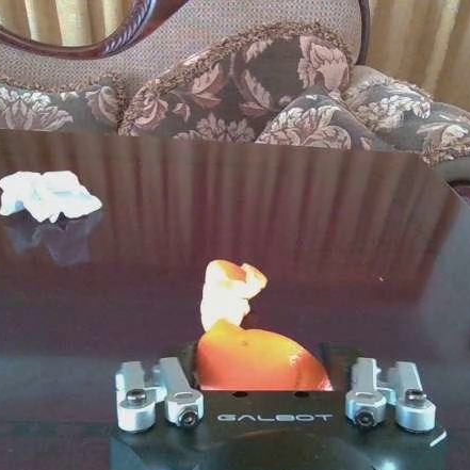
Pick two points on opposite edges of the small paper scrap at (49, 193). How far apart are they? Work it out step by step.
True span: about 3.8 cm
Edges: (49, 172), (50, 221)
Span in the image = sqrt((50 - 49)^2 + (221 - 172)^2) = 49 px
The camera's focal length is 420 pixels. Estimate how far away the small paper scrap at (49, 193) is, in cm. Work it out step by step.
Distance = focal length * true span / span in the image = 420 * 3.8 / 49 = 32.6 cm
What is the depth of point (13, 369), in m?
0.206
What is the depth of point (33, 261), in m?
0.273
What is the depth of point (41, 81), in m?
1.432
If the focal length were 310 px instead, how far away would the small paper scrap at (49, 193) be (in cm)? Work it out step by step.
Distance = focal length * true span / span in the image = 310 * 3.8 / 49 = 24.0 cm
